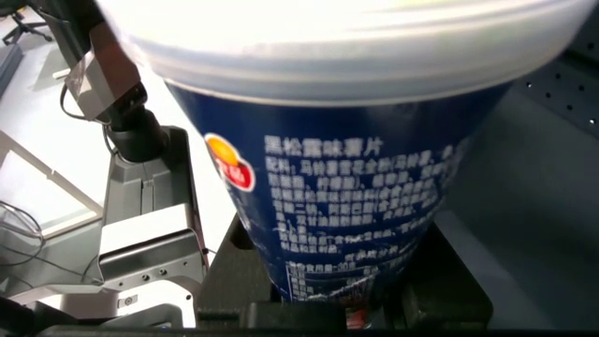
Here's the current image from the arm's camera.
Operator: Estimate the extra distance from the camera to the spot at pixel (525, 92) compared with the spot at pixel (541, 291). Report lengths in centimeters.
Robot: 11.4 centimetres
Operator: What's the depth to the spot at pixel (204, 227)? Report lengths in centimeters.
Robot: 49.9 centimetres
Operator: Does the camera see the spot at pixel (164, 133) from a shorter distance than the spot at pixel (77, 311)? (yes/no)
Robot: no
Operator: distance camera the spot at pixel (176, 189)
Report lengths in centimeters.
Robot: 51.3 centimetres
Operator: I want to know how far the spot at pixel (204, 227) is from the spot at pixel (77, 311). Report lengths in centimeters.
Robot: 19.0 centimetres
Operator: Would the spot at pixel (523, 310) be more than 39 centimetres from the camera in this shot? (yes/no)
Robot: no
